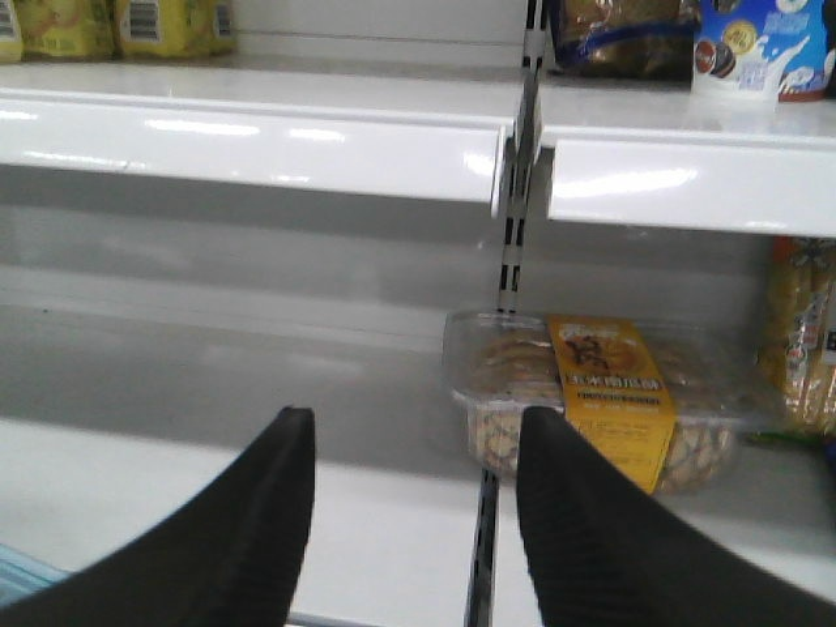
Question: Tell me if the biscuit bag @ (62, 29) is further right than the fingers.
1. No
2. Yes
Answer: 1

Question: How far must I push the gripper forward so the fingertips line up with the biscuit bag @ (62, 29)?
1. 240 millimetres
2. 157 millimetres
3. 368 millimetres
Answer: 3

